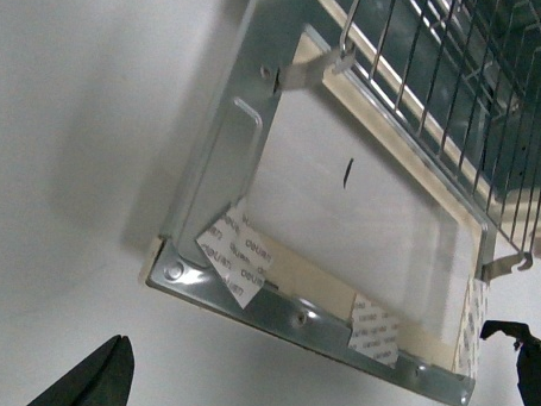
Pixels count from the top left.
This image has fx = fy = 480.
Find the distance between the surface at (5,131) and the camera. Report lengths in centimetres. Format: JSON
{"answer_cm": 16.8}
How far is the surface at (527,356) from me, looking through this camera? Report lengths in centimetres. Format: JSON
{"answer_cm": 9.4}
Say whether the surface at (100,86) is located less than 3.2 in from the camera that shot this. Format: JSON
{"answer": false}
